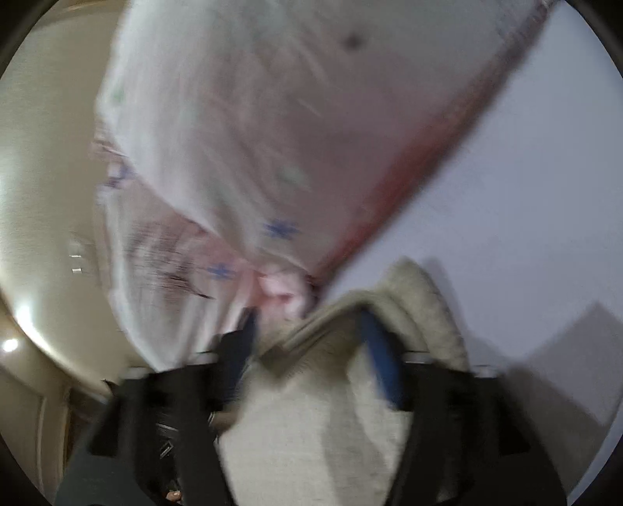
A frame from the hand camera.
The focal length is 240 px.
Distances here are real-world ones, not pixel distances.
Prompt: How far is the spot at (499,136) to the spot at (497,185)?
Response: ~1.5 inches

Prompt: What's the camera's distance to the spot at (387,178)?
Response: ~6.1 inches

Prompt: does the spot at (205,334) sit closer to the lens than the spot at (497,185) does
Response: no

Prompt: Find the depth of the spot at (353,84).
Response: ~4.1 inches

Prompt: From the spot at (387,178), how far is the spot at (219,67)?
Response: ~5.2 inches

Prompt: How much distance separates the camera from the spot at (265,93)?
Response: ~4.3 inches

